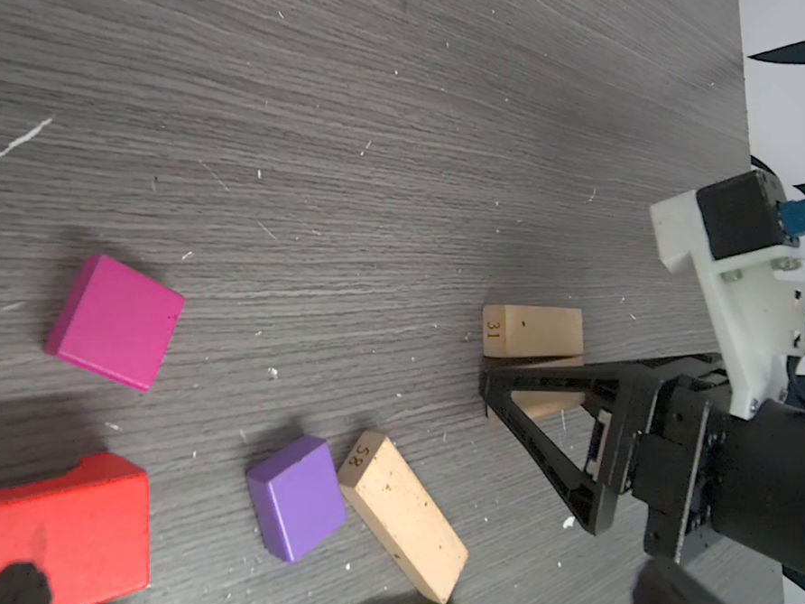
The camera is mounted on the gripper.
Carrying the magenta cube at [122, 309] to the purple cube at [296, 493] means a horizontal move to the right in the frame.
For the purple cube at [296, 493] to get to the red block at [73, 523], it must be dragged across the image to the left.
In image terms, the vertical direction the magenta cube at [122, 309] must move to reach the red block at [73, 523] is down.
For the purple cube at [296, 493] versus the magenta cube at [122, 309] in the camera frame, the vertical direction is down.
